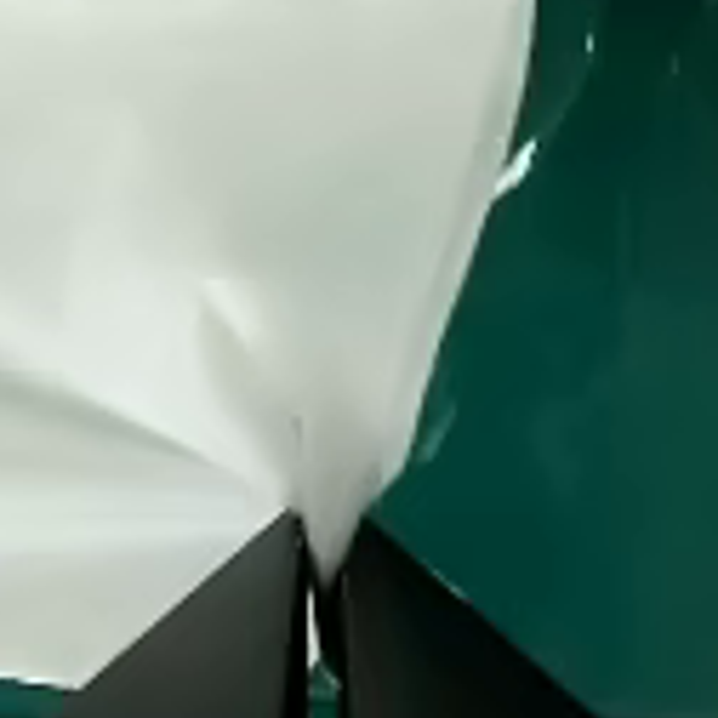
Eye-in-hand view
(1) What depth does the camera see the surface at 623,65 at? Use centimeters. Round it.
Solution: approximately 24 centimeters
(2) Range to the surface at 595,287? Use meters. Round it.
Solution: approximately 0.27 meters
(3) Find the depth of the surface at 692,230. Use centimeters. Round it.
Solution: approximately 26 centimeters
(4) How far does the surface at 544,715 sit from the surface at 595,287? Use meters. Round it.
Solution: approximately 0.17 meters
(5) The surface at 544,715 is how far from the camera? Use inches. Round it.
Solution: approximately 4 inches
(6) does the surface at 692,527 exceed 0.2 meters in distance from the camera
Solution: yes
